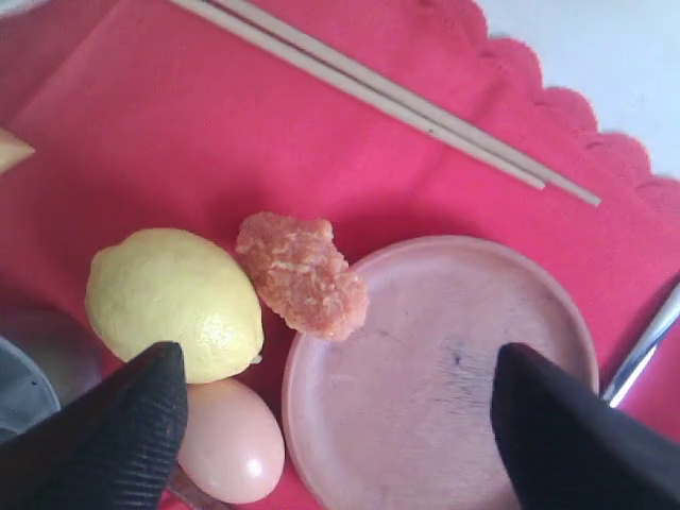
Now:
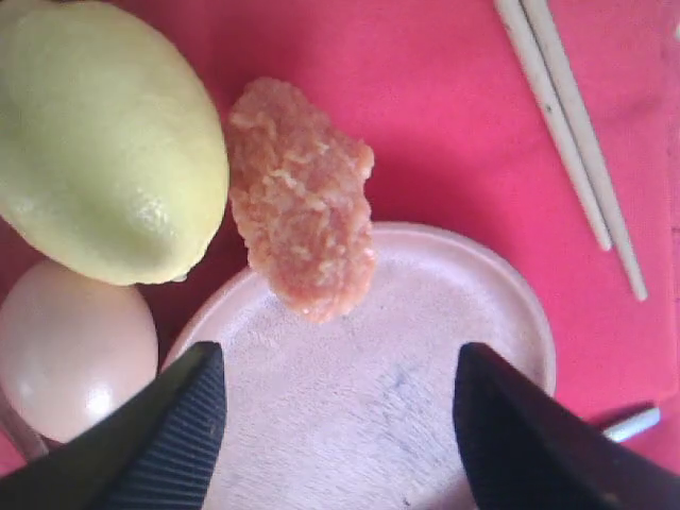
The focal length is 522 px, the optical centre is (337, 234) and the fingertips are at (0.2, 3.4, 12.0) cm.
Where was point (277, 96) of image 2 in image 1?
[257, 223]
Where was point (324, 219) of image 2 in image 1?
[312, 275]
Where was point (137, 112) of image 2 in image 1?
[177, 275]
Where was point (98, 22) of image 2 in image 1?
[140, 241]
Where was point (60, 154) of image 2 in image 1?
[150, 319]
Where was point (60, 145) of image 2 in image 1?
[147, 314]
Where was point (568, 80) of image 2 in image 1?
[432, 108]
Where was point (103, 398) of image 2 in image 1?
[253, 459]
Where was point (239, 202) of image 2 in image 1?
[265, 294]
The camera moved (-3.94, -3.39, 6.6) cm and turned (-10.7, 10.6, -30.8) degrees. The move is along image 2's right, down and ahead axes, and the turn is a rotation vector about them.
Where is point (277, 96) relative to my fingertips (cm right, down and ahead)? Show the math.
Same point in image 1: (257, 223)
Lens distortion: small
Corrected for the turn = (257, 223) rotated by (10.7, -10.6, 30.8) degrees = (200, 56)
Disparity in x = 200 - 277 = -77 px
Pixels from centre = 200 - 337 = -137 px
Depth = (focal length * move right - pixels from centre * move ahead) / disparity = (522 * (-3.94) - (-137) * 6.6) / (-77) = (-2056.68 - (-904.2)) / (-77) = -1152.48 / (-77) = 15.0 cm
Right of the camera = (x - centre x) * depth / focal length = (277 - 337) * 15.0 / 522 = -1.7 cm
Down from the camera = (y - centre y) * depth / focal length = (96 - 234) * 15.0 / 522 = -4.0 cm
From the fingertips = (right, down, depth) - fingertips = (-1.7, -4.0, 15.0) - (0.2, 3.4, 12.0) = (-1.9, -7.4, 3.0) cm
If I closed now, would that point be between the fingertips? no
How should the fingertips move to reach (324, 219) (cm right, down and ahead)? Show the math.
Same point in image 1: (312, 275)
Lens distortion: small
Corrected for the turn = (312, 275) rotated by (10.7, -10.6, 30.8) degrees = (225, 136)
Disparity in x = 225 - 324 = -99 px
Pixels from centre = 225 - 337 = -112 px
Depth = (focal length * move right - pixels from centre * move ahead) / disparity = (522 * (-3.94) - (-112) * 6.6) / (-99) = (-2056.68 - (-739.2)) / (-99) = -1317.48 / (-99) = 13.3 cm
Right of the camera = (x - centre x) * depth / focal length = (324 - 337) * 13.3 / 522 = -0.3 cm
Down from the camera = (y - centre y) * depth / focal length = (219 - 234) * 13.3 / 522 = -0.4 cm
From the fingertips = (right, down, depth) - fingertips = (-0.3, -0.4, 13.3) - (0.2, 3.4, 12.0) = (-0.5, -3.8, 1.3) cm
If I closed now, would that point be between the fingertips? no
